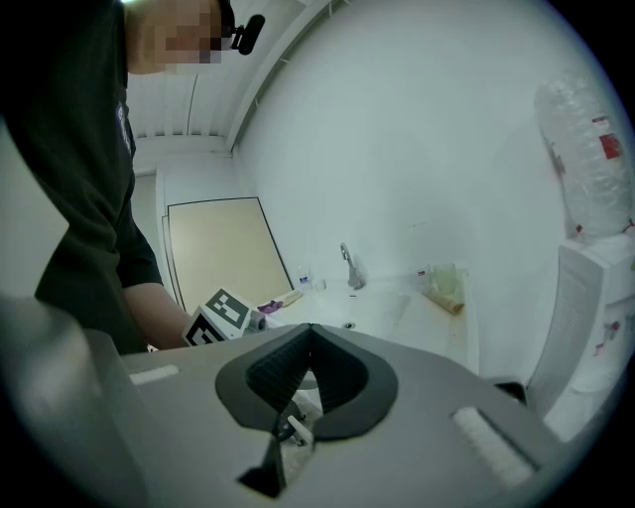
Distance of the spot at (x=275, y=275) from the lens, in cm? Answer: Approximately 136.9cm
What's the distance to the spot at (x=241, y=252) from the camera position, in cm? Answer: Approximately 126.1cm
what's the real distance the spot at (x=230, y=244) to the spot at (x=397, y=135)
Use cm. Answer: Approximately 140.2cm
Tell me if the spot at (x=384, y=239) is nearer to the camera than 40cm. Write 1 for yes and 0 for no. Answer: 0
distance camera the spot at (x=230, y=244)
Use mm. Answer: Approximately 1222mm
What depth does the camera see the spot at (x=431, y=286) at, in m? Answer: Approximately 0.492m
